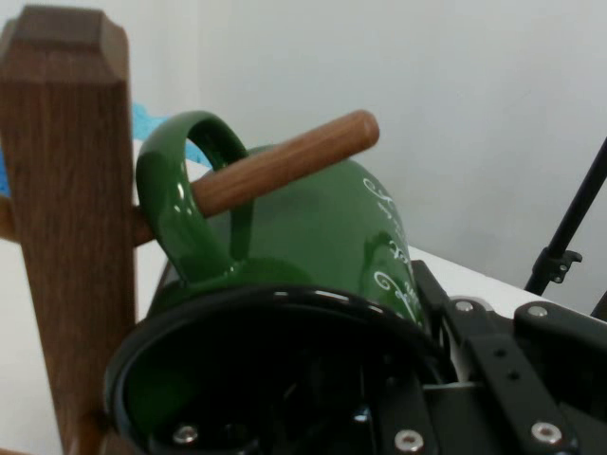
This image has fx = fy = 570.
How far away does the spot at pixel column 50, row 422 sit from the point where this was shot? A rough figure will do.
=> It's 37 cm away.
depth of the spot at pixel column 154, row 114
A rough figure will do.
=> Close to 91 cm.
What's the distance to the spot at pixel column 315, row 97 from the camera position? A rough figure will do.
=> Its depth is about 94 cm.
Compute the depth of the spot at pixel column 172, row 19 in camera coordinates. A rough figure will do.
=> 87 cm.
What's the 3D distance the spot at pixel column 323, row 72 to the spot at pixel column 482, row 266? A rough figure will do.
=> roughly 45 cm
